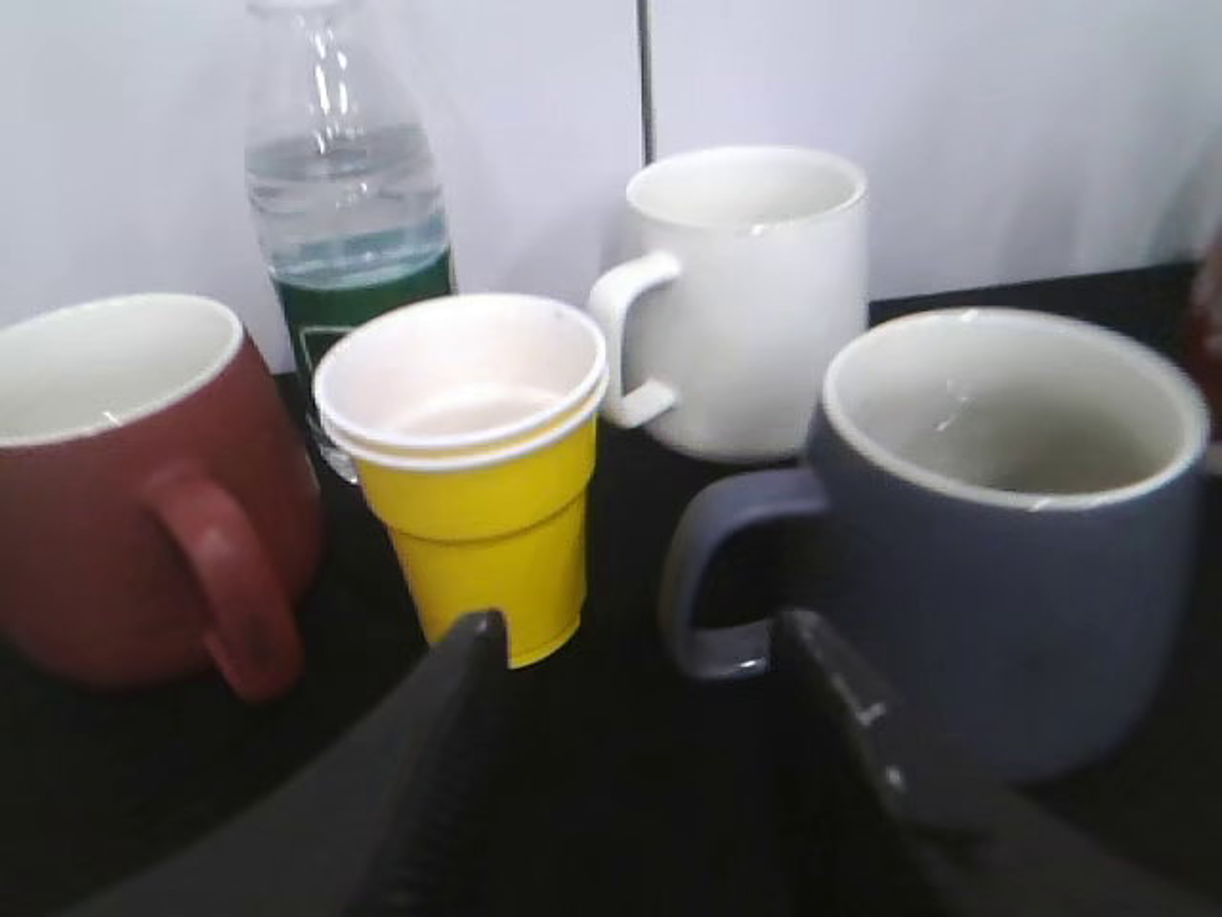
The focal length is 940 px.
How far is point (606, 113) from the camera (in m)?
0.375
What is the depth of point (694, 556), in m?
0.219
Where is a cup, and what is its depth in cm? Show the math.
Position in the image: (1012, 524)
Endpoints: (793, 469), (1182, 594)
Size in pixels = √((1182 − 793)² + (594 − 469)²) = 409 px
Actual size ≈ 8.8 cm
Distance from the camera = focal length × actual size ÷ size in pixels = 940 × 8.8 ÷ 409 = 20.2 cm
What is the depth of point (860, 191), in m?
0.314
